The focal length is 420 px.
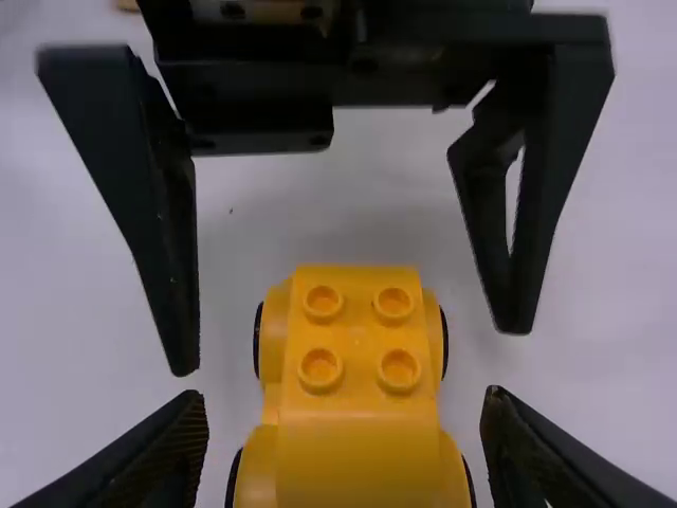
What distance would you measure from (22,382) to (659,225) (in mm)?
278

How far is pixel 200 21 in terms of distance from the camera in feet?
0.339

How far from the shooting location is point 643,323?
0.163 m

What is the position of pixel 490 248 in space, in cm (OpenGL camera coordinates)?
(5.0, 0.4, -13.9)

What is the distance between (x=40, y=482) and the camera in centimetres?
12.5

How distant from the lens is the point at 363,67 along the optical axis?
11.0cm

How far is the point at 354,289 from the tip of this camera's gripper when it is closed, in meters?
0.028

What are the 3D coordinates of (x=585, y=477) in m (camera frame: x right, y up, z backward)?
(0.034, -0.030, -0.057)

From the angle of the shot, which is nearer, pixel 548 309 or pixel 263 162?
pixel 548 309

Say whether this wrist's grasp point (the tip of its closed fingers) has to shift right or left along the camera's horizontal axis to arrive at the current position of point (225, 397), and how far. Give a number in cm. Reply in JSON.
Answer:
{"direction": "left", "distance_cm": 4.0}

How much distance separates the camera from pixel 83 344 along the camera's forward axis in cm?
15.5

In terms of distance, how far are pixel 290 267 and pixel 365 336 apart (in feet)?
0.315

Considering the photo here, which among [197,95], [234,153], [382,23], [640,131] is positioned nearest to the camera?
[382,23]

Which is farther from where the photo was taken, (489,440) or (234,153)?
(234,153)

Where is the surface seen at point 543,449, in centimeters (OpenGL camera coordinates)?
(3.3, -3.1, -6.6)

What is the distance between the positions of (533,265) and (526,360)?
5.2 centimetres

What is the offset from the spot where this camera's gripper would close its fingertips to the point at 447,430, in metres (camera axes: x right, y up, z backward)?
(0.035, -0.022, -0.041)

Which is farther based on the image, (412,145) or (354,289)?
(412,145)

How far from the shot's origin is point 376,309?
0.297 ft

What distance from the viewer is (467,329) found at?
0.527ft

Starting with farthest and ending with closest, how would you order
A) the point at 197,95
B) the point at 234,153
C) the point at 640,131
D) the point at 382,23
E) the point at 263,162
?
the point at 640,131
the point at 263,162
the point at 234,153
the point at 197,95
the point at 382,23

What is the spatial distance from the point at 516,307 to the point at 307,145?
89 mm

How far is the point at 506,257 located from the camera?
138 mm

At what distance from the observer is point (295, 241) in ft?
0.619

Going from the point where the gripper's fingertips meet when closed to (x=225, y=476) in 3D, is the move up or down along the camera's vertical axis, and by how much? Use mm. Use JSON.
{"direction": "down", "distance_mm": 32}

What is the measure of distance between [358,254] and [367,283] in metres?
0.087

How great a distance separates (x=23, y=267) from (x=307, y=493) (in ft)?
0.567
